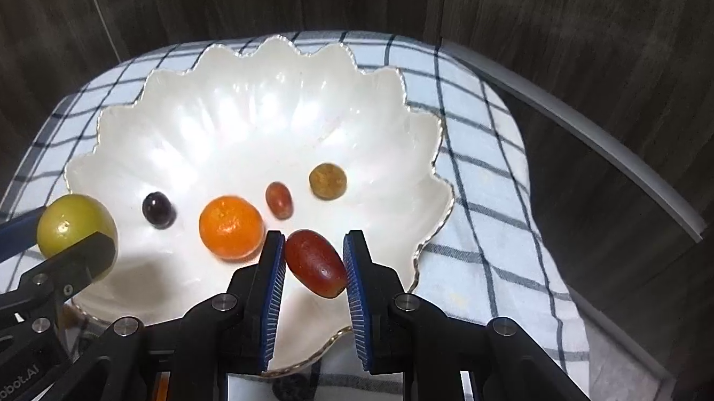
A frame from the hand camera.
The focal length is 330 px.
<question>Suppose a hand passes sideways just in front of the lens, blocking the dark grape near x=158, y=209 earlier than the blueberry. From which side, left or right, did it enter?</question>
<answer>left</answer>
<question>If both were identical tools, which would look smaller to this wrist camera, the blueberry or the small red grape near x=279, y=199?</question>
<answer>the small red grape</answer>
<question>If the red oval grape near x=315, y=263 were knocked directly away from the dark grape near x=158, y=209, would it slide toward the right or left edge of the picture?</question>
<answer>right</answer>
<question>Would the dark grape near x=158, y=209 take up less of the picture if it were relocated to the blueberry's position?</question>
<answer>no</answer>
